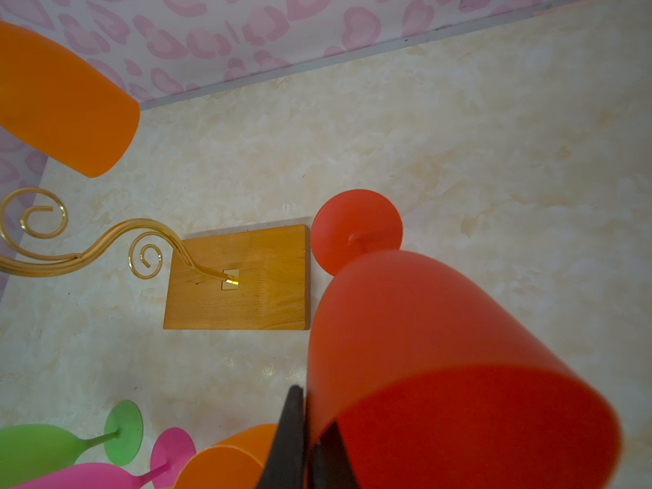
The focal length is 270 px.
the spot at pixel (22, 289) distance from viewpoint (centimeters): 51
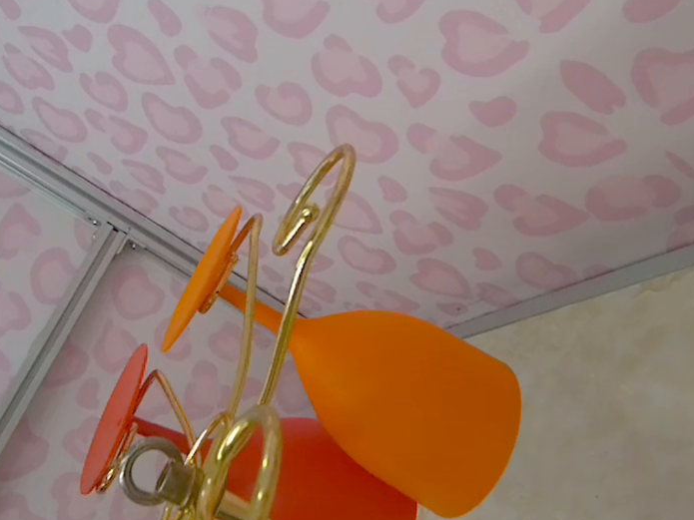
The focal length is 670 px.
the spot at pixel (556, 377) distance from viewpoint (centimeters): 61
